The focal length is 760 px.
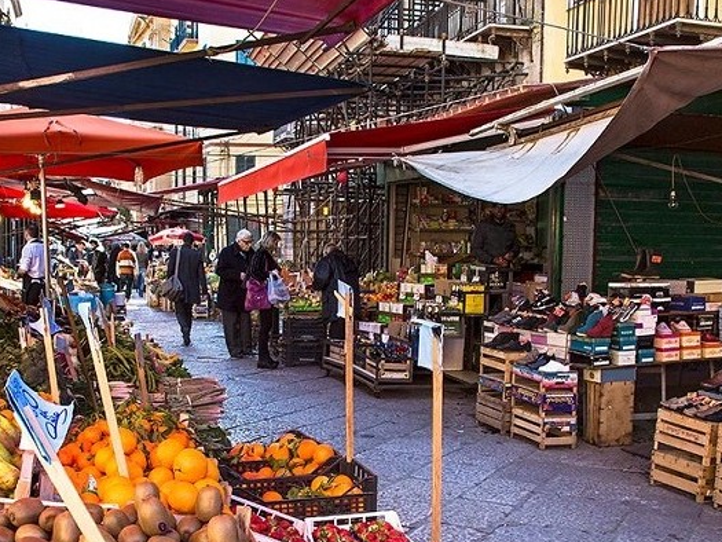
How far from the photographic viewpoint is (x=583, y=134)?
243 inches

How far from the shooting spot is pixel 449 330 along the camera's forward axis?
31.8 ft

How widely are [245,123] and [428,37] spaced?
31.2ft

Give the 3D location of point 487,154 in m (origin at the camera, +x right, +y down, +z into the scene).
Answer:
(1.31, -1.21, 7.97)

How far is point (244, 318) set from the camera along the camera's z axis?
12.1 metres

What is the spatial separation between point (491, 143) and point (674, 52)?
6.32 m

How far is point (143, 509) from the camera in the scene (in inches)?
91.6

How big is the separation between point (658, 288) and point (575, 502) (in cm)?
292

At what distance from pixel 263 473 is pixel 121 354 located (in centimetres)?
216

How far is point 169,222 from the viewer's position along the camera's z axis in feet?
88.4

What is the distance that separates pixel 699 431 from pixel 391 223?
833cm

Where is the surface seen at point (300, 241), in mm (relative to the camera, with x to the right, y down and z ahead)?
(-1545, -754, 19391)

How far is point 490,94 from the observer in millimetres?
9571

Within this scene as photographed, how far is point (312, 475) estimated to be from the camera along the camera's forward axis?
412cm

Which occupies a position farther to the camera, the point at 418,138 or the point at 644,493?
the point at 418,138

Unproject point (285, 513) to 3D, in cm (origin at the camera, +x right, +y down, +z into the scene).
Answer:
(-36, 117, 364)

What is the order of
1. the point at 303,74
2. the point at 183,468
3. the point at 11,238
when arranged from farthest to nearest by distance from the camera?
the point at 11,238 > the point at 303,74 > the point at 183,468

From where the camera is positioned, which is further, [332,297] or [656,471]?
[332,297]

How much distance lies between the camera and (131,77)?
4382mm

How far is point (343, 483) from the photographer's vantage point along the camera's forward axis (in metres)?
3.83

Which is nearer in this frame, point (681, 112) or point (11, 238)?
point (681, 112)

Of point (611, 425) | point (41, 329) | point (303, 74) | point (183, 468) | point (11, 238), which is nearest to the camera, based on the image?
point (183, 468)

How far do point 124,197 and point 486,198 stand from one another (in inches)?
330
